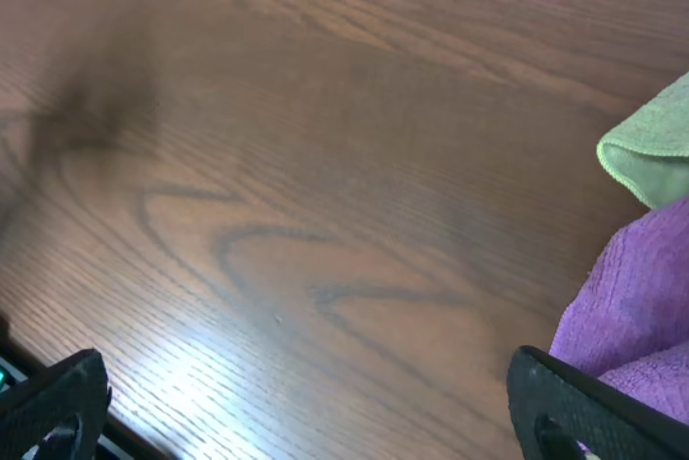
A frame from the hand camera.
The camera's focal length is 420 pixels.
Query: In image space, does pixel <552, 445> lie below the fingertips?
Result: Yes.
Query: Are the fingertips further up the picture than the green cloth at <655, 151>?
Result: No.
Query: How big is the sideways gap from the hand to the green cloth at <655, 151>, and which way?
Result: For the green cloth at <655, 151>: 9.1 in to the right.
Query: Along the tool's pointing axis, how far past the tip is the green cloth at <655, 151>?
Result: The green cloth at <655, 151> is 7.7 in ahead.
